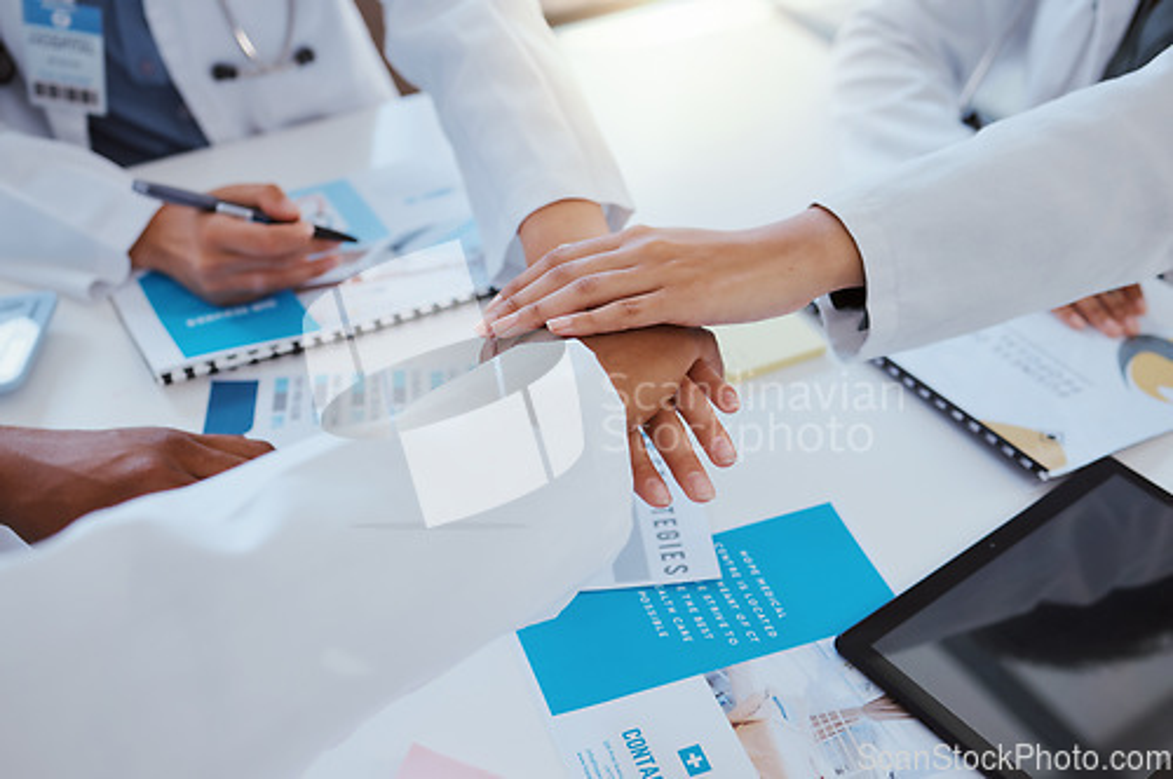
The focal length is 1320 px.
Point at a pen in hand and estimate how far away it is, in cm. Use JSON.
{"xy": [226, 207], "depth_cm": 92.1}
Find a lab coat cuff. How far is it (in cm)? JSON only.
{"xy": [878, 282], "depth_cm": 76.2}
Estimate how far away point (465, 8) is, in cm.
92.9
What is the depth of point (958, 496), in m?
0.756
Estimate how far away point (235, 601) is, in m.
0.545
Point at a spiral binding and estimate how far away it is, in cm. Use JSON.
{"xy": [308, 341], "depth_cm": 85.3}
